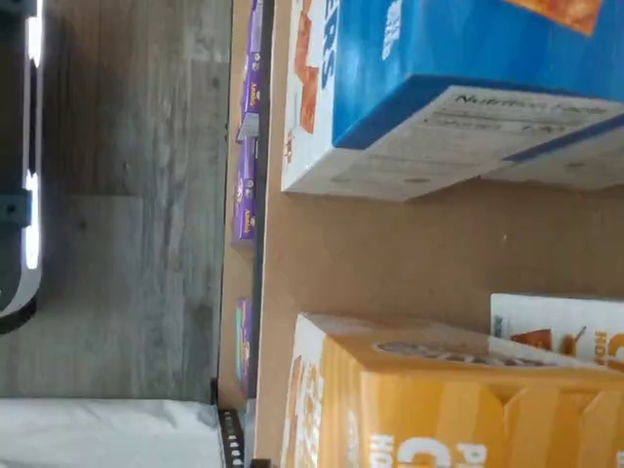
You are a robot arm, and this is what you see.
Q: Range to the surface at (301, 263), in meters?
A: 0.334 m.
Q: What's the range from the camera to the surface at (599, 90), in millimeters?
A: 131 mm.
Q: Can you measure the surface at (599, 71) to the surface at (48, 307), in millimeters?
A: 998 mm.
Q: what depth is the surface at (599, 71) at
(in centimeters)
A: 13.0 cm.
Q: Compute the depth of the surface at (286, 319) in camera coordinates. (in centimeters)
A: 33.1 cm.
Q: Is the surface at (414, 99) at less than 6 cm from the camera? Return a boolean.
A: False
